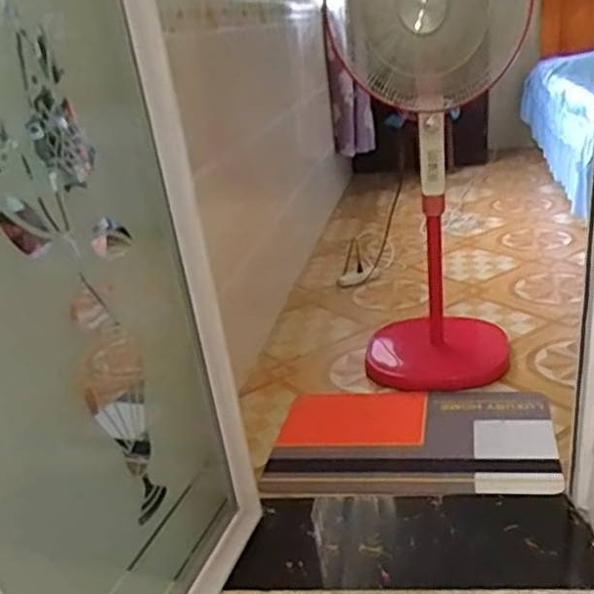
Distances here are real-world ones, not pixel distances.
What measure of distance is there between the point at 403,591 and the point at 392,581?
0.104ft

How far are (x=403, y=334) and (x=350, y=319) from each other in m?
0.26

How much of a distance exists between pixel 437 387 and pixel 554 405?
31.4 cm

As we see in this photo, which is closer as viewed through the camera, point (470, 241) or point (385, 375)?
point (385, 375)

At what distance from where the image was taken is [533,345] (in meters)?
1.90

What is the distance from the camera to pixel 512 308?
218.7cm

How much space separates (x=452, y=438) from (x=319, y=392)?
1.403 feet

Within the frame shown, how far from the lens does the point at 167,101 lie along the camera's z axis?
3.591 ft

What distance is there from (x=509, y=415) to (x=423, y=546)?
0.49m

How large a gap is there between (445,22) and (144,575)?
1269 millimetres

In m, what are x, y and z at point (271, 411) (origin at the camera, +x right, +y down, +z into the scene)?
(-0.062, 0.299, 1.749)

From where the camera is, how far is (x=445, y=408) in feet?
5.50

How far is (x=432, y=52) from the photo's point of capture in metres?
1.57

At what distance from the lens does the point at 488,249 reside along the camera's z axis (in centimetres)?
273.1

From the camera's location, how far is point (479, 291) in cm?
236.1

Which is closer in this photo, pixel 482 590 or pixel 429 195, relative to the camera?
pixel 482 590

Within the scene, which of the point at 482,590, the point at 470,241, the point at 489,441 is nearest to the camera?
the point at 482,590

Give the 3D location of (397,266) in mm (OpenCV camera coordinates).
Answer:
(403, -115, 2695)

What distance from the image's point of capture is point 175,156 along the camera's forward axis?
44.95 inches

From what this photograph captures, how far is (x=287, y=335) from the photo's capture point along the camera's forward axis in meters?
2.20

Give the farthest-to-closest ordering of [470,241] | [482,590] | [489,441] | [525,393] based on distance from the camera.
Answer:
[470,241] > [525,393] > [489,441] > [482,590]

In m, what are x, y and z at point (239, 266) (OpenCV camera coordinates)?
(-0.170, -0.087, 2.234)
